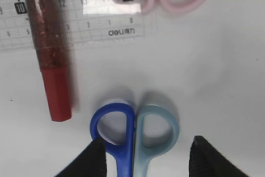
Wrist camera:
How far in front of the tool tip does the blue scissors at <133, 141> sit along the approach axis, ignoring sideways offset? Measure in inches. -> 0.9 in
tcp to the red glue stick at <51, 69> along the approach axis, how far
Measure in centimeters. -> 1.9 cm
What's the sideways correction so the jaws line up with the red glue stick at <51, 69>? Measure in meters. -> 0.049 m left
